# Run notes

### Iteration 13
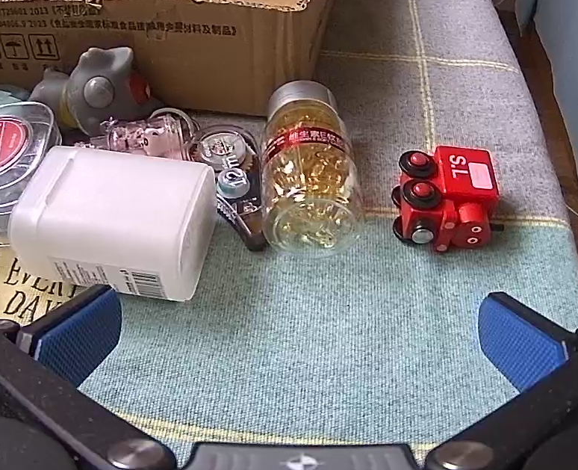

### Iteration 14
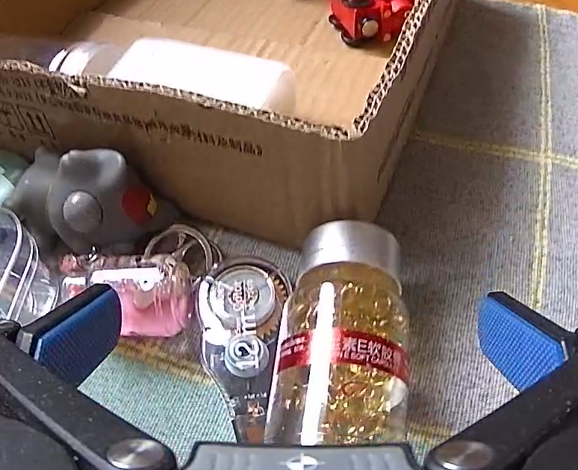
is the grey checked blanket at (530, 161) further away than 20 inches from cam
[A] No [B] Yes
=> A
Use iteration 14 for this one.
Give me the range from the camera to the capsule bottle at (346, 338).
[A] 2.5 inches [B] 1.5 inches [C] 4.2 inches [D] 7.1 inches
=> D
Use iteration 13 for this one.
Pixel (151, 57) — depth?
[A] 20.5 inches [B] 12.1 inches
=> B
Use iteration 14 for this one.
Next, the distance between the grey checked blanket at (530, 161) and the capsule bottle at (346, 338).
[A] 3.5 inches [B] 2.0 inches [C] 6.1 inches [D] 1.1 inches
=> C
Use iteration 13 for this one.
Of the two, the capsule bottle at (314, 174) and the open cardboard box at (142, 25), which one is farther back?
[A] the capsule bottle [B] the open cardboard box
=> B
